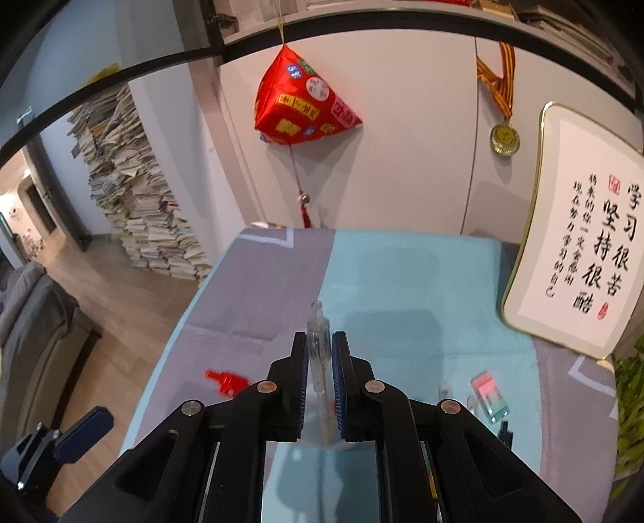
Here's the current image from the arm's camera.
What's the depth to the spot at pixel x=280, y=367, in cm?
9.2 cm
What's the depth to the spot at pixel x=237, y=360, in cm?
24.2 cm
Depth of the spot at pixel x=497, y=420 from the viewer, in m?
0.150 m
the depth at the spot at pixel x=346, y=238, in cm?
34.6 cm
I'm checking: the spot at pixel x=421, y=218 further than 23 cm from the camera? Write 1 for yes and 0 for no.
1
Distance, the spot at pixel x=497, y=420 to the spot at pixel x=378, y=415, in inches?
7.2 in
